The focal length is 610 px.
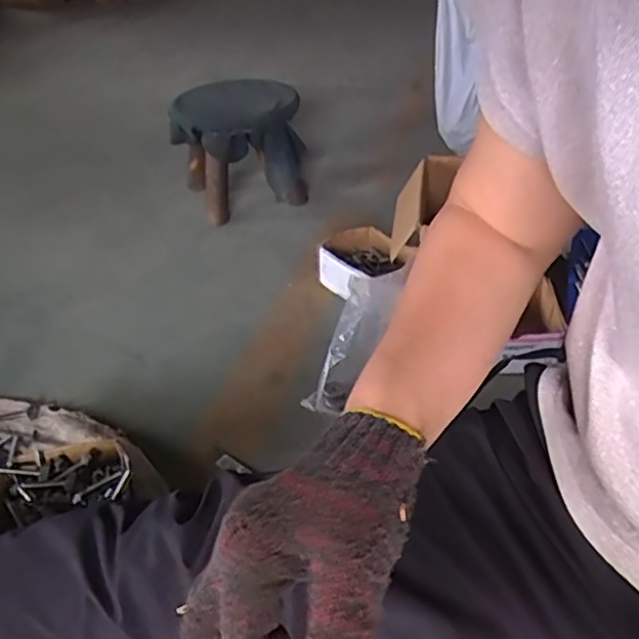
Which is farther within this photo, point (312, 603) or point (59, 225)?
point (59, 225)

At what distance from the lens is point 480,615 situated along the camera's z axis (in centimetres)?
39.8

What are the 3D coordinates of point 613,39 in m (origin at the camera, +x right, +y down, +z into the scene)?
(0.100, -0.095, 0.206)

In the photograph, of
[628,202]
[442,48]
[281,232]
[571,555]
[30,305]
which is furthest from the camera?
[442,48]

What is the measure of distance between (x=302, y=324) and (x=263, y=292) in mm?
125

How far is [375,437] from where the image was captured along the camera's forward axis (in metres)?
0.27

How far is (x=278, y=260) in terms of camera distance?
1.24 meters

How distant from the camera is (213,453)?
2.685 ft

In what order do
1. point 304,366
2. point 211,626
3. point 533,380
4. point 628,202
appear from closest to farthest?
point 628,202 → point 211,626 → point 533,380 → point 304,366

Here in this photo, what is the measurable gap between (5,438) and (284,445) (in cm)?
38.4

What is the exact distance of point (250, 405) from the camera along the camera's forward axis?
2.924 ft

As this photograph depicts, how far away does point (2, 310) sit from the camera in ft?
3.52

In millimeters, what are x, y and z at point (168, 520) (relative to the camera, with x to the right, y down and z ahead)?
(-119, 158, 478)

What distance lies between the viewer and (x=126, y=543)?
49.5 centimetres

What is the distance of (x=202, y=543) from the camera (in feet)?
1.53

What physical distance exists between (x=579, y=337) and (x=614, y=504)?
9.1cm

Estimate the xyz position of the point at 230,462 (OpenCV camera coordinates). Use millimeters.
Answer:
(-116, 186, 792)

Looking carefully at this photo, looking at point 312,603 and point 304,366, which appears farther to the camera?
point 304,366

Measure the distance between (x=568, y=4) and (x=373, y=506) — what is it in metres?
0.21

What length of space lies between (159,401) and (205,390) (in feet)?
0.22

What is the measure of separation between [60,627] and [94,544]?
6.8cm

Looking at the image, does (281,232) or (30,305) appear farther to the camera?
(281,232)

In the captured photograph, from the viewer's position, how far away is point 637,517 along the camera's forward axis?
0.949ft
